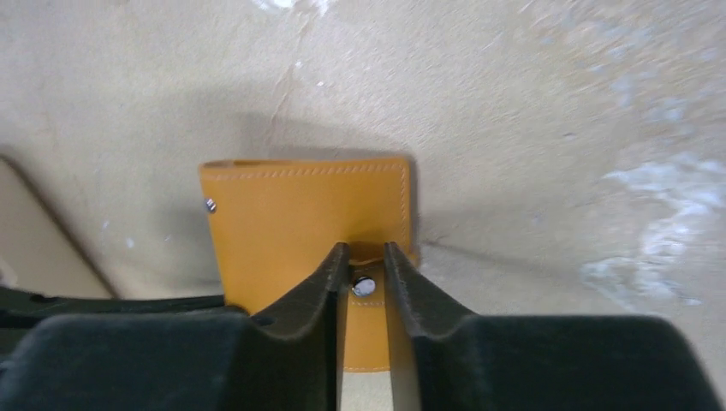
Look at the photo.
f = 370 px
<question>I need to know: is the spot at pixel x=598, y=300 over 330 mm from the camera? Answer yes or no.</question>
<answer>no</answer>
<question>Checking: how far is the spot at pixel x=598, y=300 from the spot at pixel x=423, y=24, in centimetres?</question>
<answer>Around 11.9 cm, point to point.</answer>
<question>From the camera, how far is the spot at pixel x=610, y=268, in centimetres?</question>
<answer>Around 13.3 cm.</answer>
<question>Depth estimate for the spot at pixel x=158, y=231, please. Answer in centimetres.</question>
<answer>Looks like 22.1 cm.</answer>
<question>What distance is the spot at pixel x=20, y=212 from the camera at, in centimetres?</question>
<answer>24.1 cm from the camera.</answer>
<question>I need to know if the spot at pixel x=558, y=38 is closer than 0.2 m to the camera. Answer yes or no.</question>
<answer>yes</answer>
